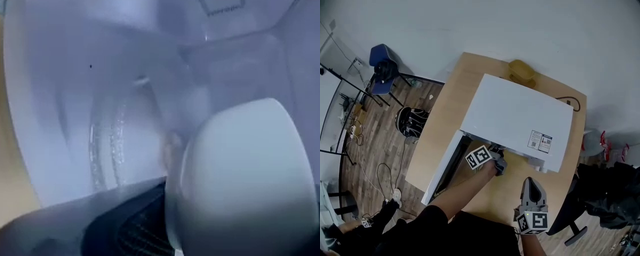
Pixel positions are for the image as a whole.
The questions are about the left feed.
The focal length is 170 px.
Measure pixel (256, 45) to pixel (256, 190), straight line.
A) 0.275 metres
B) 0.504 metres
Answer: A) 0.275 metres
What's the range from the camera to pixel (231, 27)?
A) 0.117 metres
B) 0.216 metres
Answer: B) 0.216 metres
Distance of pixel (256, 190) from the lens?
A) 0.112 metres
B) 0.067 metres
Answer: B) 0.067 metres
In terms of distance to the camera, which is greater: pixel (301, 91) or pixel (218, 51)?
A) pixel (301, 91)
B) pixel (218, 51)
Answer: B) pixel (218, 51)
Looking at this photo, what's the depth of pixel (202, 60)?
A) 0.283 metres
B) 0.520 metres
Answer: A) 0.283 metres
Checking: how far is pixel (256, 45) from my camera right now?
A) 0.242 metres
B) 0.418 metres
Answer: A) 0.242 metres
How far away does pixel (266, 30) sit from the point where this was shot?
A) 0.126 metres
B) 0.220 metres
Answer: B) 0.220 metres
